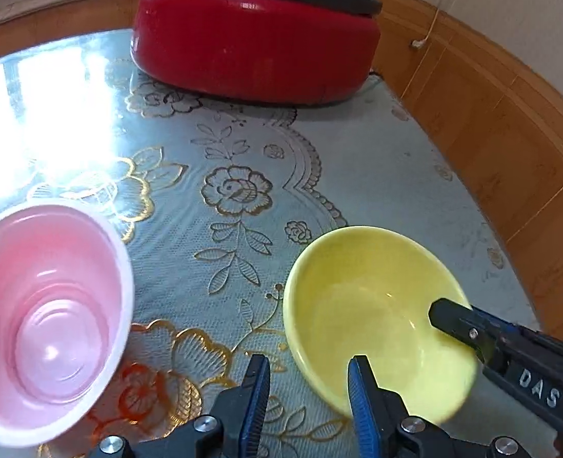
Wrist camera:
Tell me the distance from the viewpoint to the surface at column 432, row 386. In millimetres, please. I'd say 142 mm.
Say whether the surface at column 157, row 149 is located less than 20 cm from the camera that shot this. no
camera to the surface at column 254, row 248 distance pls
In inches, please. About 8.4 in.
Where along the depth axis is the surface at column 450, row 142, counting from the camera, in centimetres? About 111.9 cm.
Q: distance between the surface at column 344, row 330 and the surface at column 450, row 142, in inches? I'd say 47.9 in.
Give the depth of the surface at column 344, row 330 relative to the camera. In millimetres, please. Looks like 176 mm.
